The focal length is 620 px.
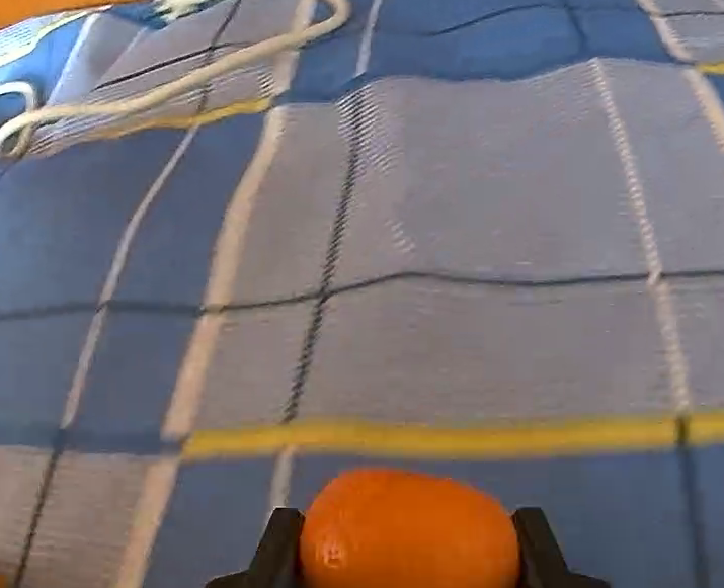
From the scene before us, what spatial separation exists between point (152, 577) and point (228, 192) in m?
0.14

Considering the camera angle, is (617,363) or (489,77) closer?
(617,363)

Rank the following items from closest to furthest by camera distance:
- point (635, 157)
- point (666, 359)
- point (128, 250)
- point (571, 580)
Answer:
point (571, 580) < point (666, 359) < point (635, 157) < point (128, 250)

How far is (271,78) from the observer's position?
0.26 meters

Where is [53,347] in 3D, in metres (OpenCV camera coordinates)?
(-0.107, 0.016, 0.196)

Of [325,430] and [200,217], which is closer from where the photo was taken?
[325,430]

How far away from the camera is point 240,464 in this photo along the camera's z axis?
0.15m

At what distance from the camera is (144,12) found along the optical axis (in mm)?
385

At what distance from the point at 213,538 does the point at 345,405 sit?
46mm

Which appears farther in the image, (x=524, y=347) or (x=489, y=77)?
(x=489, y=77)

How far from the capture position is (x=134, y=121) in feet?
0.89

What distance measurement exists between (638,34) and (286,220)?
16.5cm

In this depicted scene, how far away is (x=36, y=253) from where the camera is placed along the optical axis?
0.759ft

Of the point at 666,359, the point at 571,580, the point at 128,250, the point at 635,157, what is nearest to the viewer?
the point at 571,580

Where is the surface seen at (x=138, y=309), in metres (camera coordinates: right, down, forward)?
(-0.074, 0.004, 0.197)

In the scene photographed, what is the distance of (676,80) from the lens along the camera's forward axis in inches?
7.99

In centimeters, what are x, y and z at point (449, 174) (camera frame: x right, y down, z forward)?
(2.8, -3.9, 19.7)

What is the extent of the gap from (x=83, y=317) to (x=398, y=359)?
11.5 cm

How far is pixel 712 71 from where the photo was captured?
205 millimetres

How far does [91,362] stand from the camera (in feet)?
0.61

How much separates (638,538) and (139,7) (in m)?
0.43

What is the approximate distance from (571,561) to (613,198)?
108 millimetres

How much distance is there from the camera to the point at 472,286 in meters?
0.17
